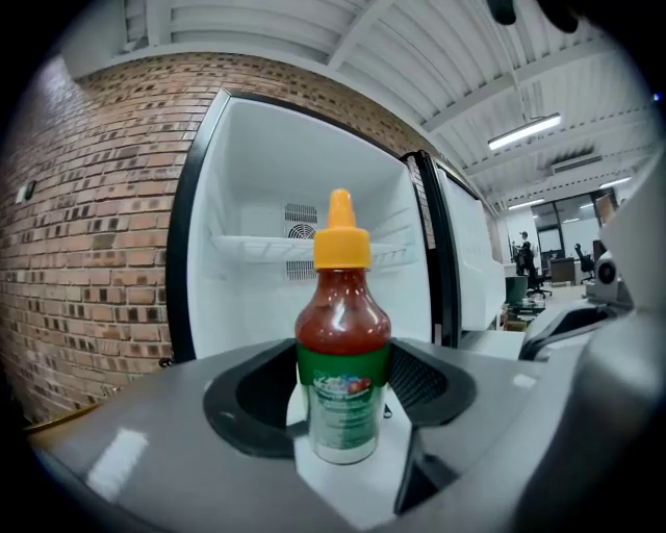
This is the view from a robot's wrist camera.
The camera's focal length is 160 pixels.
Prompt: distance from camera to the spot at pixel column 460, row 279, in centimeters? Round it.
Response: 27 cm

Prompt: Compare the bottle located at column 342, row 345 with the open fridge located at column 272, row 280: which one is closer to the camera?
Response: The bottle

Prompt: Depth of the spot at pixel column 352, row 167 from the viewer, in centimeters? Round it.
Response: 32 cm

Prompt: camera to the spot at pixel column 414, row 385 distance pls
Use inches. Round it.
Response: 3 in

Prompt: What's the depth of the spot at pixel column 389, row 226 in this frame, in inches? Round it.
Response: 15 in

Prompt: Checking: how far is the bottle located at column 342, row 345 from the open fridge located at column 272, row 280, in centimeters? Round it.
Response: 30 cm

